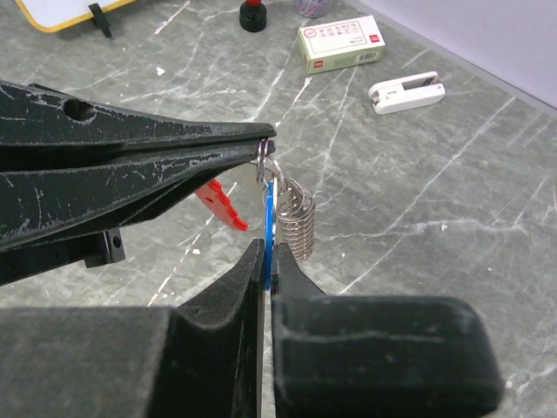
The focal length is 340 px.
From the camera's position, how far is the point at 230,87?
1.559ft

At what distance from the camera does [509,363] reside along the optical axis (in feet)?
1.318

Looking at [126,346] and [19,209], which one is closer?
[126,346]

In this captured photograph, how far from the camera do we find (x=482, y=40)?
1.661ft

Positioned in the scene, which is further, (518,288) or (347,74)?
(347,74)

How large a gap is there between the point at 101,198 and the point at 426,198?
1.382 feet

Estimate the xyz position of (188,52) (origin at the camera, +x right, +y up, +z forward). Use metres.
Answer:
(-0.138, 0.220, 0.486)

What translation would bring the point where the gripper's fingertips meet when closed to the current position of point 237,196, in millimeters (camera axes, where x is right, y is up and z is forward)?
(-57, 30, 281)

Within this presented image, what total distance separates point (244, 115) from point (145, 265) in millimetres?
230

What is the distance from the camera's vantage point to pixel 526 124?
1.650 feet

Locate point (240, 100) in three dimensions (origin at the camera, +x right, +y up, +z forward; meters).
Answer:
(-0.061, 0.146, 0.471)

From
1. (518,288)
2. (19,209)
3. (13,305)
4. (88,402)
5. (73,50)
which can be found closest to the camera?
(88,402)

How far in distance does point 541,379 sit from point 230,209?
42.2cm

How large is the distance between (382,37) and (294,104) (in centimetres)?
18.8

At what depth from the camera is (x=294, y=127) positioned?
46.6 centimetres

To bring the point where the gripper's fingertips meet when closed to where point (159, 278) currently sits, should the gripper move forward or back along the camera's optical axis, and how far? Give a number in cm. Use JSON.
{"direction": "forward", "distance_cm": 24.4}

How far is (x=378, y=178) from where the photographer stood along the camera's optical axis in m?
0.455

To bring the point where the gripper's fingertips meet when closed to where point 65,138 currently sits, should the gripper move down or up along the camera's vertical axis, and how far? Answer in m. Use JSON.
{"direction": "up", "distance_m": 0.039}

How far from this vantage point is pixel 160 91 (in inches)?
18.26

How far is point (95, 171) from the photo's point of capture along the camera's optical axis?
4.46 inches

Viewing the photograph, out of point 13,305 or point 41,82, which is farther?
point 41,82

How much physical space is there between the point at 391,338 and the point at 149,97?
496 millimetres

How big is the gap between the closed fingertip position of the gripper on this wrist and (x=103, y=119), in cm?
8.2

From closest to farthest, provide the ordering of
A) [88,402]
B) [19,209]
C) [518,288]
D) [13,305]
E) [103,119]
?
[88,402] < [19,209] < [103,119] < [13,305] < [518,288]

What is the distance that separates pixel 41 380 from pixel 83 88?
523 mm

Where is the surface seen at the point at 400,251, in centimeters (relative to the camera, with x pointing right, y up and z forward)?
(14.5, -5.6, 43.0)

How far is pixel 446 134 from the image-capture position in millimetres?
485
